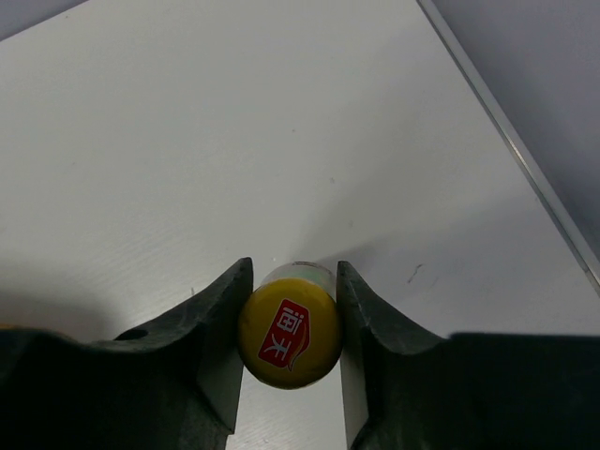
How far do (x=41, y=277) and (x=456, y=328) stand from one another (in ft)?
1.129

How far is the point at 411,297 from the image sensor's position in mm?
293

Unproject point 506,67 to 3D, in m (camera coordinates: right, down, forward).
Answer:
(0.172, -0.135, 0.315)

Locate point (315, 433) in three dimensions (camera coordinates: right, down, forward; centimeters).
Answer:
(0.6, 16.2, 28.1)

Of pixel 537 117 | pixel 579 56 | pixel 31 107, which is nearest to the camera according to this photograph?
pixel 579 56

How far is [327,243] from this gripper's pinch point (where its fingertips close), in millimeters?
155

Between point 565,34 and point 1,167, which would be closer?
point 565,34

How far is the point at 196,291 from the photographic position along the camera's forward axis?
0.988 ft

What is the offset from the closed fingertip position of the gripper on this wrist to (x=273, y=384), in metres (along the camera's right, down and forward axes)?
(-0.005, 0.029, -0.042)

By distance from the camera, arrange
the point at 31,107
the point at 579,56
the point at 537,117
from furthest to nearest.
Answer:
1. the point at 31,107
2. the point at 537,117
3. the point at 579,56

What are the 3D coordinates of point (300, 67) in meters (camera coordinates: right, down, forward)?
(-0.006, -0.138, 0.327)

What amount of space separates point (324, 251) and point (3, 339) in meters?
0.272

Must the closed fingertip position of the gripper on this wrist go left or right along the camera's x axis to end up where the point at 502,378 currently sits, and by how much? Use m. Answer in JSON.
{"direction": "right", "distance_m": 0.022}

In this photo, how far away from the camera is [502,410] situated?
2.9 centimetres

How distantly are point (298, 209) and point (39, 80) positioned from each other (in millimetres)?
269

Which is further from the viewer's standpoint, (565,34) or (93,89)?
(93,89)

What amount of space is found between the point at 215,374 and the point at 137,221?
0.271m

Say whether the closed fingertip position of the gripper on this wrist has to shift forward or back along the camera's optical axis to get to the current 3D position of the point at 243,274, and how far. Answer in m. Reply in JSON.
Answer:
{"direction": "back", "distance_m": 0.023}

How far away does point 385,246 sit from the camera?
301 millimetres

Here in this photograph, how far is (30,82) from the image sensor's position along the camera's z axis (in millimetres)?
335

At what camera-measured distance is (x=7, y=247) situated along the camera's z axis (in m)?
0.313

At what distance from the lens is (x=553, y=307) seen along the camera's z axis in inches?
11.32

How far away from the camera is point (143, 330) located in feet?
0.257

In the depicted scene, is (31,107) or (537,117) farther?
(31,107)

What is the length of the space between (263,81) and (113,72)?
13.9 cm

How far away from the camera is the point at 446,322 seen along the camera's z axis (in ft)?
0.949

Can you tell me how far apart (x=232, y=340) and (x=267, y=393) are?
0.226 m
